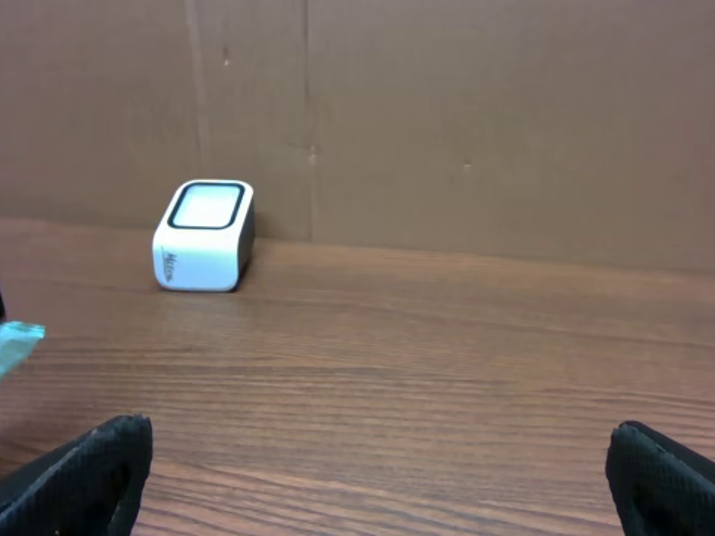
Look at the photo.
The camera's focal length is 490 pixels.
How much farther forward along the tool axis is the small white barcode scanner than the fingertips? Tell me briefly.

38.4 cm along the approach axis.

To center the gripper on the small white barcode scanner, go left or right? Tell me briefly.

Left, no doubt.

